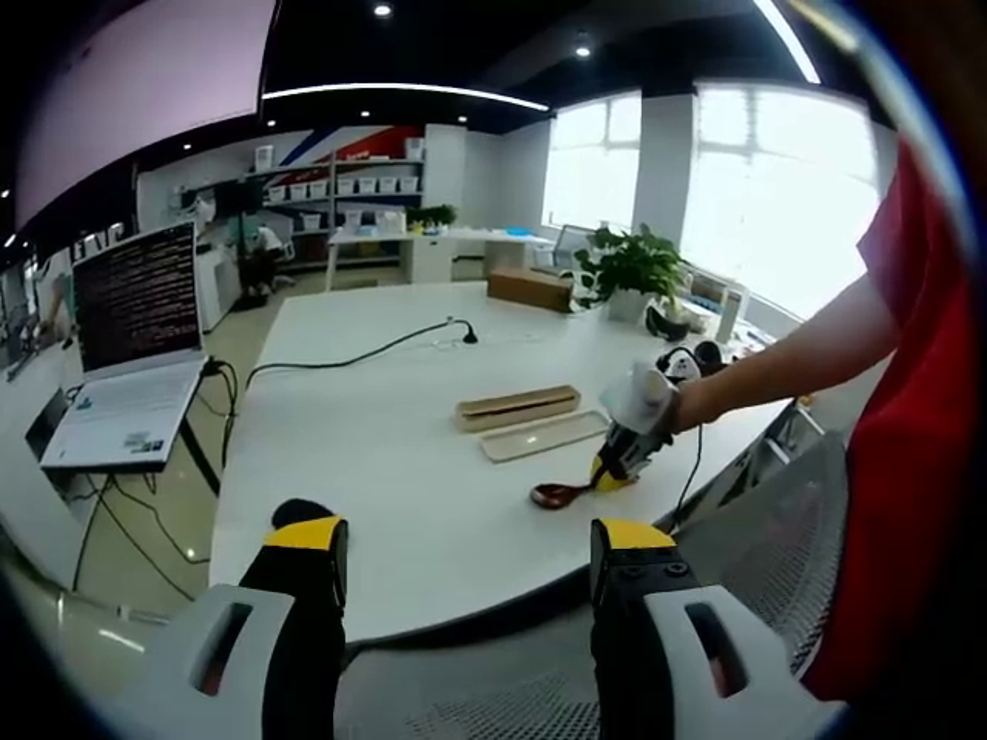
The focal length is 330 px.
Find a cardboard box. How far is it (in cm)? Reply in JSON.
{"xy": [509, 284], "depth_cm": 114.7}
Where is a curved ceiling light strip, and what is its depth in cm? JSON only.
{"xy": [512, 100], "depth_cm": 332.9}
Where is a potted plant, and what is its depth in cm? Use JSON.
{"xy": [633, 269], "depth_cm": 102.6}
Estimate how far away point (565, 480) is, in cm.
44.2
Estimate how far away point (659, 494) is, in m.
0.415
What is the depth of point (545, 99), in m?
3.416
